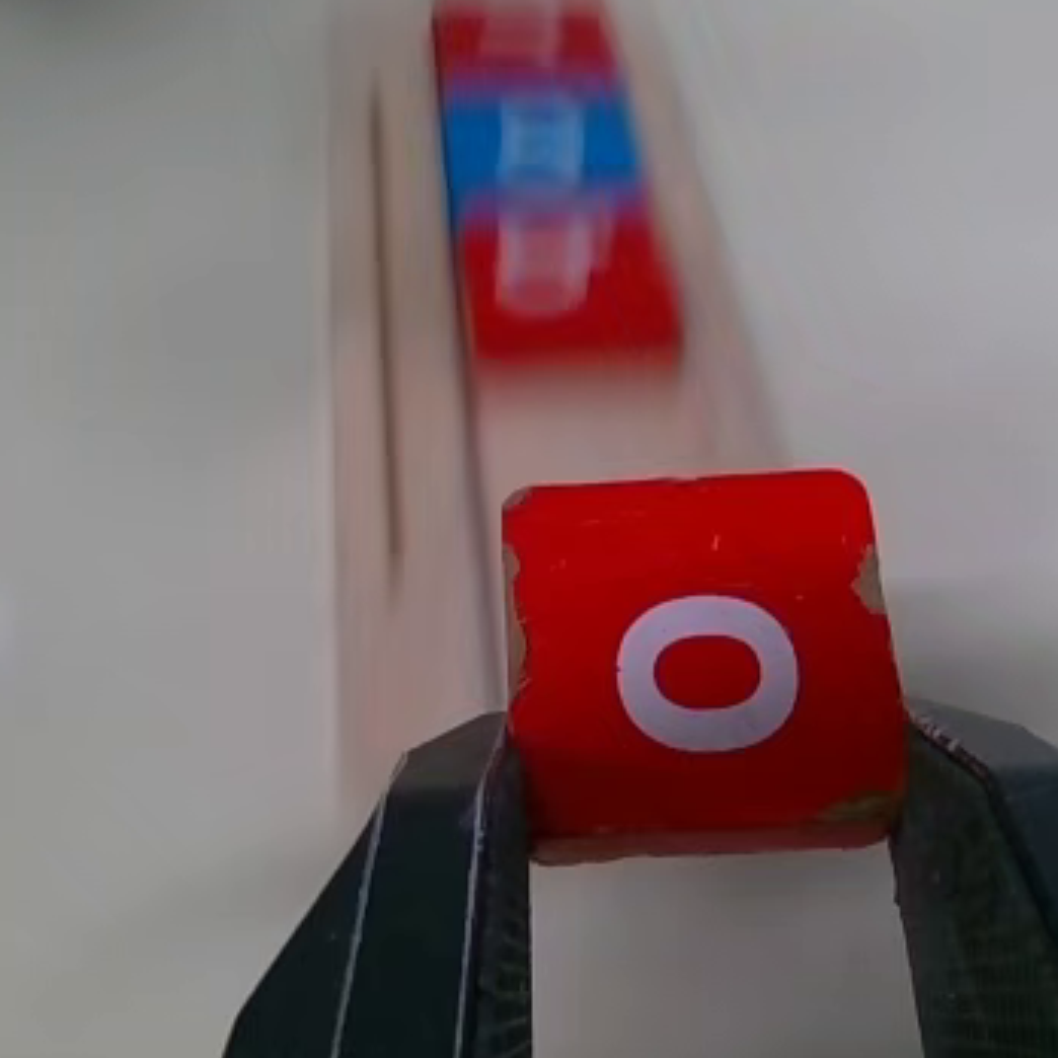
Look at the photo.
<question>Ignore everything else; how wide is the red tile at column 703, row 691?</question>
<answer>The width of the red tile at column 703, row 691 is 1.2 inches.</answer>
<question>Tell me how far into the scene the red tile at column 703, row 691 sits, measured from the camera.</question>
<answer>The red tile at column 703, row 691 is at a depth of 3.7 inches.</answer>
